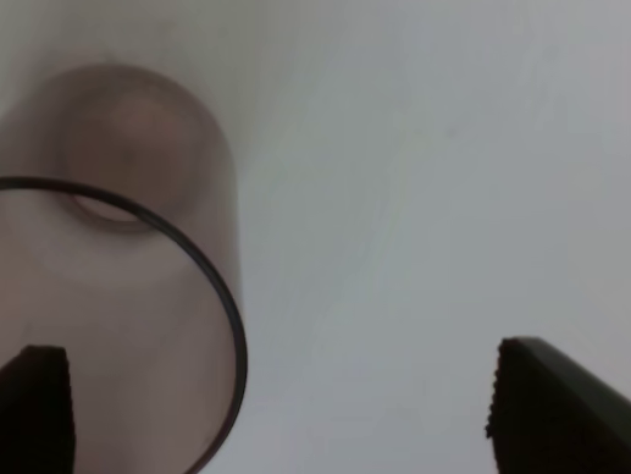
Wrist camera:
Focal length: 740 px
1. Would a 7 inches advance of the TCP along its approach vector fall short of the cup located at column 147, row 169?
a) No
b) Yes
a
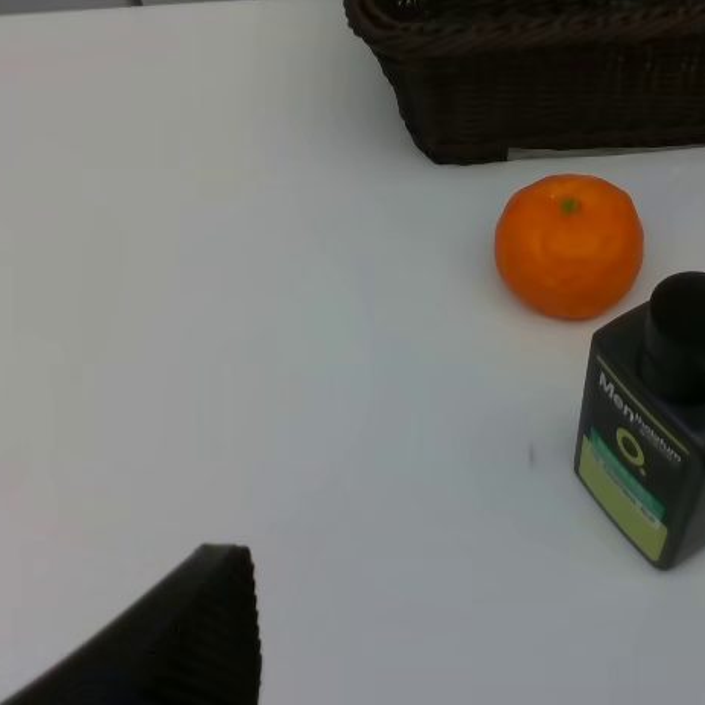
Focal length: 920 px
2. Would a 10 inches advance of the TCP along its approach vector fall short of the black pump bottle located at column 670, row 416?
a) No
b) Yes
a
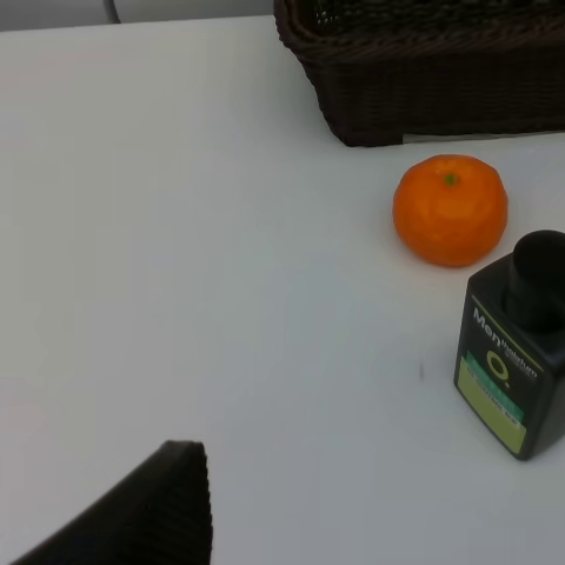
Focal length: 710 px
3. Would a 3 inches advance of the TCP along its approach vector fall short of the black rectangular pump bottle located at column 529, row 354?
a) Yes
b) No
a
